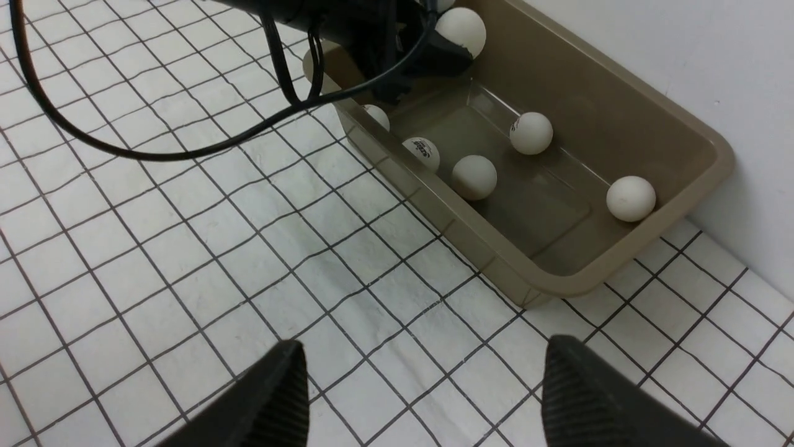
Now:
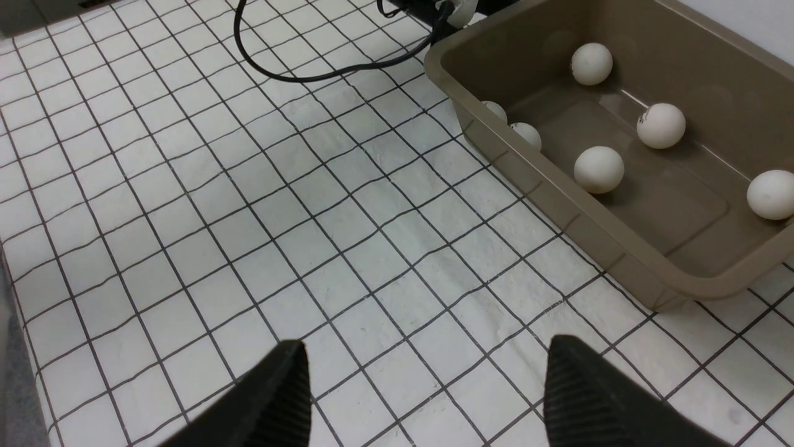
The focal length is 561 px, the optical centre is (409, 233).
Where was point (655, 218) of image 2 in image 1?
[526, 221]
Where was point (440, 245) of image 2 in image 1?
[322, 248]
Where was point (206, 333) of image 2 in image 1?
[62, 346]
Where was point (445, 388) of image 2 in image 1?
[323, 394]
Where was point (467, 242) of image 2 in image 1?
[349, 245]
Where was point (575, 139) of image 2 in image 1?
[454, 144]
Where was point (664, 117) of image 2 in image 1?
[534, 126]
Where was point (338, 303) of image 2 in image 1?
[211, 310]
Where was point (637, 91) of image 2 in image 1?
[511, 99]
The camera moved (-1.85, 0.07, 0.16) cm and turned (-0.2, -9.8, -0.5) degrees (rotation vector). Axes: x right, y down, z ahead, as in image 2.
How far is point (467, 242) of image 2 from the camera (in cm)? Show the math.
In image 1: (349, 245)
Lens distortion: small
Corrected for the turn = (349, 245) rotated by (0.2, 9.8, 0.5) degrees = (445, 243)
Shift in x = 445 - 467 = -22 px
Pixels from centre = 445 - 409 = 36 px
Depth = (focal length * move right - pixels from centre * move ahead) / shift = (561 * (-1.85) - 36 * 0.16) / (-22) = (-1037.85 - 5.76) / (-22) = -1043.61 / (-22) = 47.4 cm
